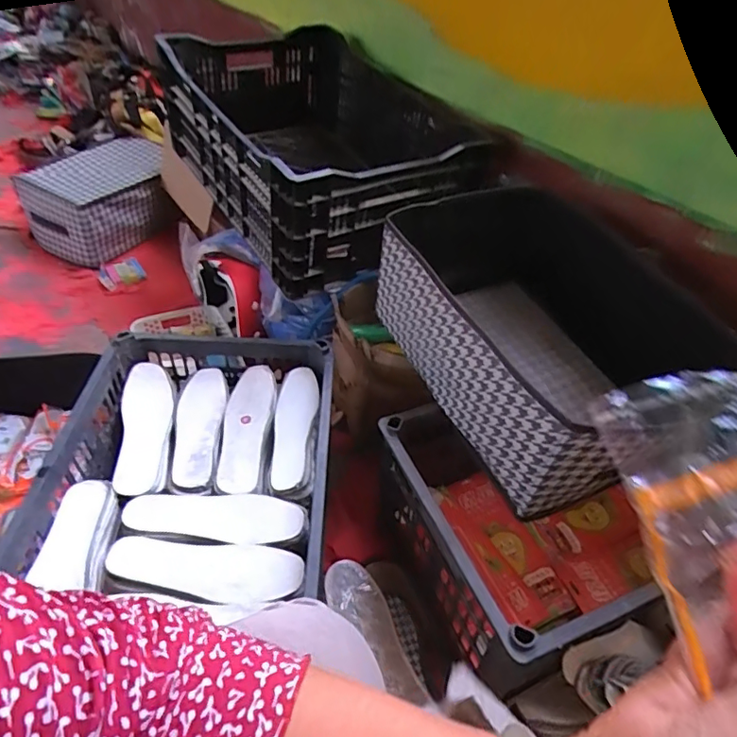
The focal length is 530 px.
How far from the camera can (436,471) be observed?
0.858 meters

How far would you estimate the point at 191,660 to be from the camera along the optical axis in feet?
0.849

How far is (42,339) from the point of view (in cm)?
129.7

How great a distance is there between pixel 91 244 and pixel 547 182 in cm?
127.2

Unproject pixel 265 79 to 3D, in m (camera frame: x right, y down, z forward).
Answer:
(-0.216, -0.610, 1.121)

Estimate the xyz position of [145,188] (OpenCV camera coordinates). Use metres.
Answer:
(-0.618, -0.500, 1.474)

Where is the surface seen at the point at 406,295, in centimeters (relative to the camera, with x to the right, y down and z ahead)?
(5.3, -10.1, 73.4)

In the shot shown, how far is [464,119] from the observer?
0.999 m

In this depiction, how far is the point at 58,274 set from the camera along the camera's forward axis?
1.503 metres

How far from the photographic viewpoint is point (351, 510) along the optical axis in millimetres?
931

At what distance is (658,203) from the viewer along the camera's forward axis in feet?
2.536

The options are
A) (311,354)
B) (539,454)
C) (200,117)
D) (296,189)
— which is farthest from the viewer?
(200,117)

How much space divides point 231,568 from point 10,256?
4.787 feet

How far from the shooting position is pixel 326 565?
32.98 inches

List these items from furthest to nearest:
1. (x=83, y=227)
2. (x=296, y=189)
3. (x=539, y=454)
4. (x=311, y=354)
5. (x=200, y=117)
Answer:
(x=83, y=227)
(x=200, y=117)
(x=311, y=354)
(x=296, y=189)
(x=539, y=454)

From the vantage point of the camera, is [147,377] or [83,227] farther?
[83,227]

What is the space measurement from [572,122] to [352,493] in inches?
29.50

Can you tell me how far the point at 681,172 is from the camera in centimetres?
75.0

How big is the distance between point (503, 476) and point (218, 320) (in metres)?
0.820

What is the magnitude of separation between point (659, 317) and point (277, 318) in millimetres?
696

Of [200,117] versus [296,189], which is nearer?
[296,189]

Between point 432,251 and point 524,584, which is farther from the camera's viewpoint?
point 432,251

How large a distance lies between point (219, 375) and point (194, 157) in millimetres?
616
